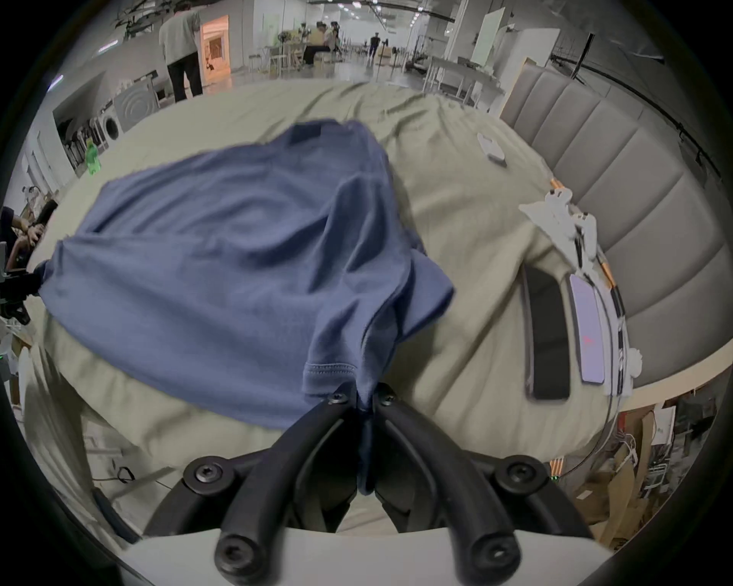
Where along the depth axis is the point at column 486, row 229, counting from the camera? Roughly 0.239 meters from the viewpoint.
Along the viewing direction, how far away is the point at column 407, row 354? Around 0.160 meters.
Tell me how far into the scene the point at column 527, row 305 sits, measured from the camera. I'd say 0.192 meters.
